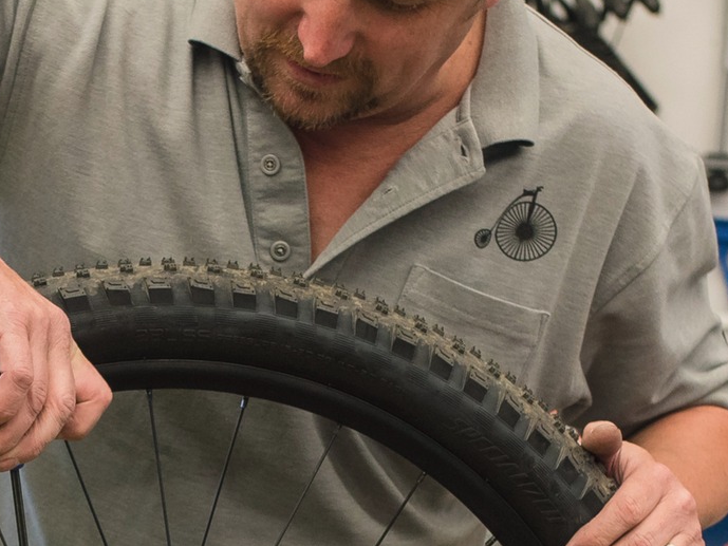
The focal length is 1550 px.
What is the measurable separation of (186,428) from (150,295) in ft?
0.87

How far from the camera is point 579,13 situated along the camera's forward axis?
94.8 inches

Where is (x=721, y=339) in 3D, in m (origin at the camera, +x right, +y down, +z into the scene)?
(0.26, 0.05, 1.14)

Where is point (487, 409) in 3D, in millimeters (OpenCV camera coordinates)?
(60, 67, 755)

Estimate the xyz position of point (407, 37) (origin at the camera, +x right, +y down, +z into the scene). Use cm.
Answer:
(3, -14, 90)

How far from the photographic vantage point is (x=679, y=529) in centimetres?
79

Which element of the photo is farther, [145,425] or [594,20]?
[594,20]

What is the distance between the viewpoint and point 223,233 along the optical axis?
970 millimetres

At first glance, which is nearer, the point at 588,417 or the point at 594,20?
the point at 588,417

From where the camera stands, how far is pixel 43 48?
0.97m

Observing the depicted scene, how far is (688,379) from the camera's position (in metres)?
1.09

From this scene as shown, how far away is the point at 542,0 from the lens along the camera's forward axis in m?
2.40

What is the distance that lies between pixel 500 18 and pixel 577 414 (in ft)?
0.99

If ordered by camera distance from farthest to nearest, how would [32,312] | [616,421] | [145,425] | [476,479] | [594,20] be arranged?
[594,20]
[616,421]
[145,425]
[476,479]
[32,312]

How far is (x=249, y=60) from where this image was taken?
95 centimetres

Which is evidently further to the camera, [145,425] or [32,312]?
[145,425]

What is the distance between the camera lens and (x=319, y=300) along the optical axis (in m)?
0.74

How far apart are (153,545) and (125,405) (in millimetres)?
99

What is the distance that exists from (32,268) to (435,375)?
1.14 feet

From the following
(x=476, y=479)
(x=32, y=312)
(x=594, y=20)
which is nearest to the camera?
(x=32, y=312)

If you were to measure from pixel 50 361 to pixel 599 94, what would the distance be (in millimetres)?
537

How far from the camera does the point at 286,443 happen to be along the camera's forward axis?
0.97m

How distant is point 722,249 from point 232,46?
1.80 m
